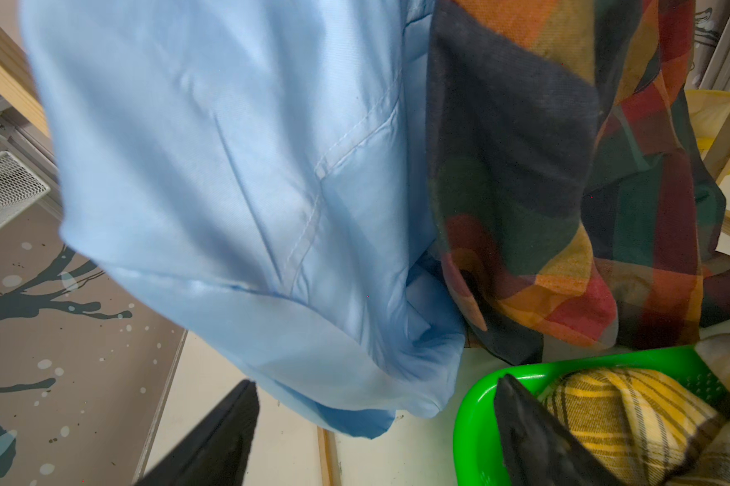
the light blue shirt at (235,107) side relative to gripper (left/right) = left
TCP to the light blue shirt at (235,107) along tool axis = 23 millimetres
